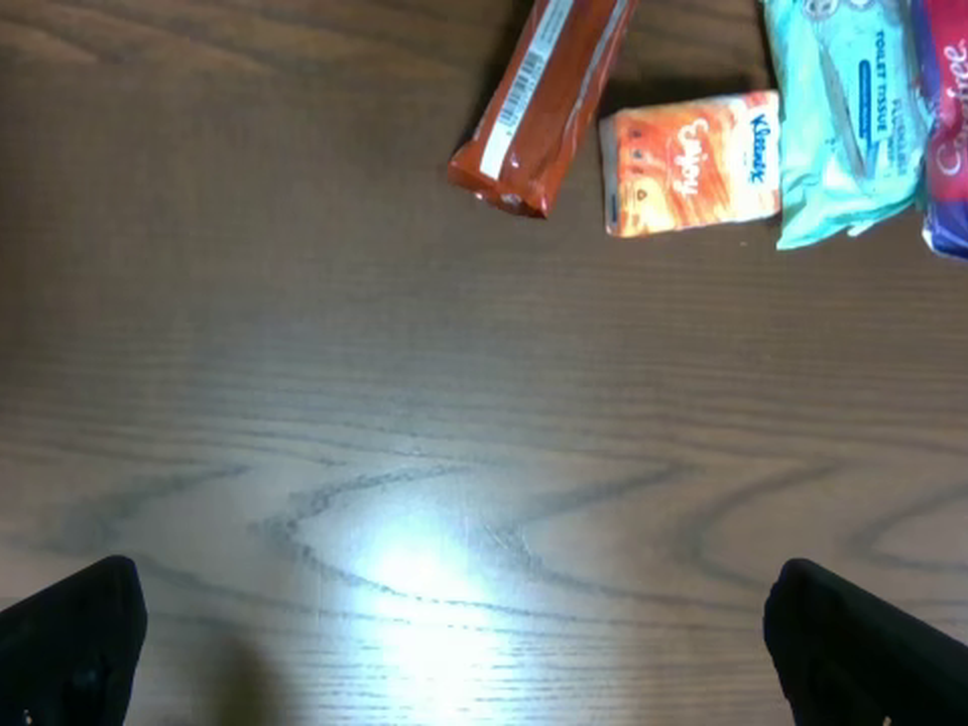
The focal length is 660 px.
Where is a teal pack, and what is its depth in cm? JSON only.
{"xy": [854, 138], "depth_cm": 27.1}
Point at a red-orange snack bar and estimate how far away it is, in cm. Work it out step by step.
Pixel: (513, 160)
Edge pixels: (505, 76), (591, 115)
Apparent size = √((591 - 505)² + (115 - 76)²) = 94 px
Actual size ≈ 4.0 cm
Distance = focal length × actual size / apparent size = 660 × 4.0 / 94 = 28.1 cm
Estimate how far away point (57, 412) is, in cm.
30.6
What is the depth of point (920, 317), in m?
0.33
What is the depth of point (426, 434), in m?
0.32
